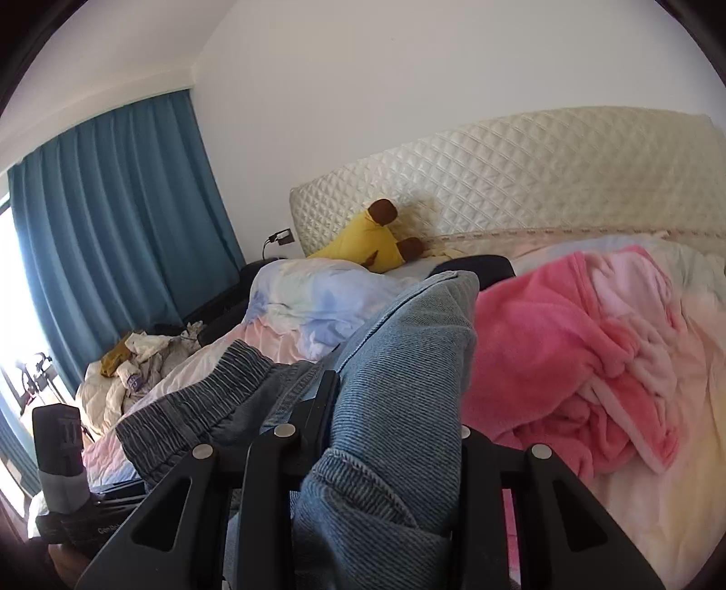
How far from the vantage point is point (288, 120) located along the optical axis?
1.114m

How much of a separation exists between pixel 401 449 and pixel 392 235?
97.6cm

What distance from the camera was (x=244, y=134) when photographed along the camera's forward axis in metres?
1.346

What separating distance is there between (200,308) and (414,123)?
6.051 feet

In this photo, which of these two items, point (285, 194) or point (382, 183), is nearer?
point (382, 183)

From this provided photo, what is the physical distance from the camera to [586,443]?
234 mm

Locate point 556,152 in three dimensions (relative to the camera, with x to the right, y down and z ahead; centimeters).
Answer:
(51.5, -41.9, 55.0)

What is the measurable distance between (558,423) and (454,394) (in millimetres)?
282

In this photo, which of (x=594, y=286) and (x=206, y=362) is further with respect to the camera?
(x=206, y=362)

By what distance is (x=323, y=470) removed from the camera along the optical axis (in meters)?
0.066

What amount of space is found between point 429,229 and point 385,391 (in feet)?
2.918

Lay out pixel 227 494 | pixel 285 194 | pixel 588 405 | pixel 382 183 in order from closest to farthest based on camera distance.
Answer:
pixel 227 494 < pixel 588 405 < pixel 382 183 < pixel 285 194

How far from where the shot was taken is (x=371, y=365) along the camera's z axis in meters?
0.101

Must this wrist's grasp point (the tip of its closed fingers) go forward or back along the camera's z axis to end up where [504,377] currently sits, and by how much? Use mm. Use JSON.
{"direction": "forward", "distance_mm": 161}

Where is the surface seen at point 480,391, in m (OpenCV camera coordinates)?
(0.126, 0.098, 0.287)

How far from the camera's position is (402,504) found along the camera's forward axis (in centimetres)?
5.9

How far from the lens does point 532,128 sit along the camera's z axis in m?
0.560

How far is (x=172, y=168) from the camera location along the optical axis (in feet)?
4.956

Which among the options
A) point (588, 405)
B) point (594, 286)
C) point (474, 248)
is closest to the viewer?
point (588, 405)

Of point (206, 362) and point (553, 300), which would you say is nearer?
point (553, 300)

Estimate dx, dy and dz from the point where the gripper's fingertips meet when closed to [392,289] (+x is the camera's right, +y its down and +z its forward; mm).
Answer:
(46, -68, 441)

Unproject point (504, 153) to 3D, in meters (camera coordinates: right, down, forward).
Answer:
(0.387, -0.433, 0.643)

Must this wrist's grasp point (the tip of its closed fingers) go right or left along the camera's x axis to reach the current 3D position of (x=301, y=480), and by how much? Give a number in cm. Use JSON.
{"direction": "left", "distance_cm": 2.1}

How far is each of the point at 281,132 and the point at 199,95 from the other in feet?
3.868

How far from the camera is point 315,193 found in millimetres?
1168

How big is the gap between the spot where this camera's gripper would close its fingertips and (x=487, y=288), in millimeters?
301

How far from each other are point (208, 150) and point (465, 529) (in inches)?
95.32
